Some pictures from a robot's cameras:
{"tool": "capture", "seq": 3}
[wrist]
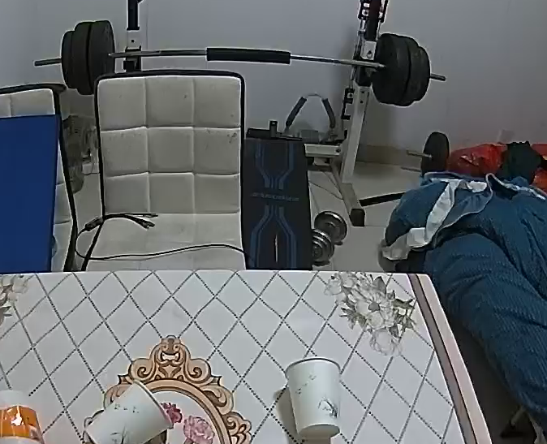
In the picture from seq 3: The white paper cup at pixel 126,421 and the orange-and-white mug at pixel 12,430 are 136 millimeters apart.
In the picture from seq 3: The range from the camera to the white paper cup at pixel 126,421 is 517 millimeters.
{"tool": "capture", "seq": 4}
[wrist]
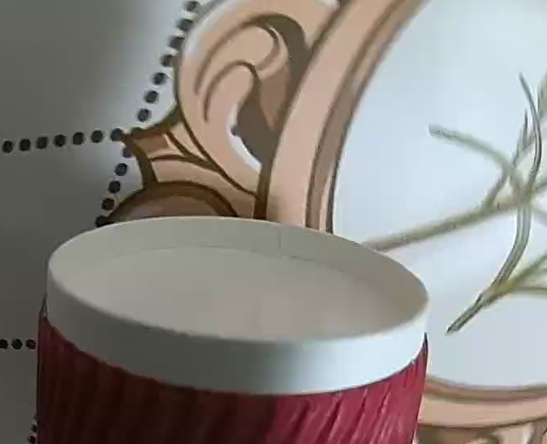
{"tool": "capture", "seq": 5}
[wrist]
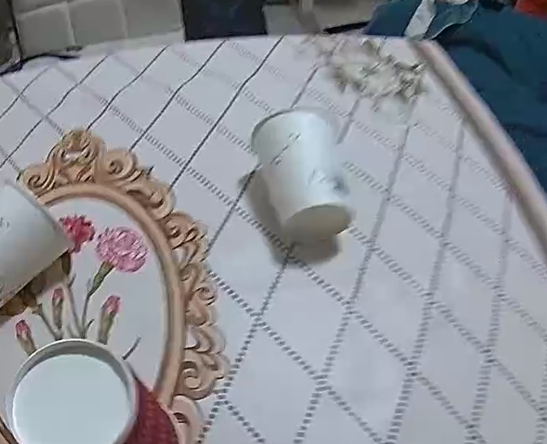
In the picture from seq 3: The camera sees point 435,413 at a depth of 641 millimeters.
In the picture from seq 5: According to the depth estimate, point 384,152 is 505 millimeters from the camera.
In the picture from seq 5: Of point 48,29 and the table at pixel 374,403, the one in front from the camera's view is the table at pixel 374,403.
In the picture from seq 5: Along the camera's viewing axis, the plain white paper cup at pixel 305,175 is 389 millimeters out.
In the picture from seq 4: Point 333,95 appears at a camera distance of 117 millimeters.
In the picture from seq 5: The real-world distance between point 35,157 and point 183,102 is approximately 165 millimeters.
